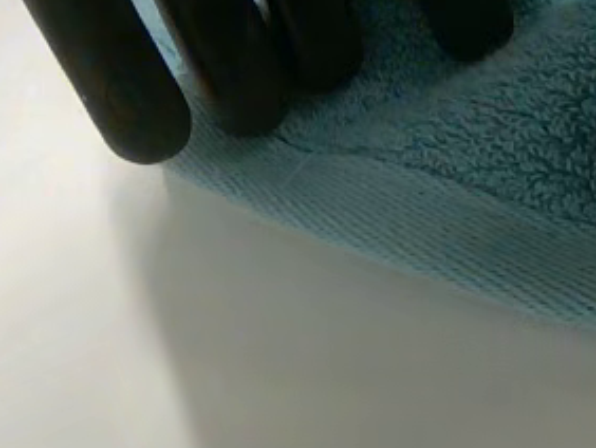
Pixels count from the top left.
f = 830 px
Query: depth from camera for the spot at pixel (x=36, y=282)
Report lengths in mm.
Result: About 179 mm.
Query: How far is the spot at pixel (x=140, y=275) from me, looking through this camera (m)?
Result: About 0.157 m.
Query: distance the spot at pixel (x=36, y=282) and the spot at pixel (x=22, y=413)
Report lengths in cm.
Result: About 3.6 cm.
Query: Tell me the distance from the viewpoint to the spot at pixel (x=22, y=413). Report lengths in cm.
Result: About 15.1 cm.
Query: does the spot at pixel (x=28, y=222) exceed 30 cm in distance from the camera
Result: No.
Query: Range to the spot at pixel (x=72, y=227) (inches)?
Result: About 7.3 in.
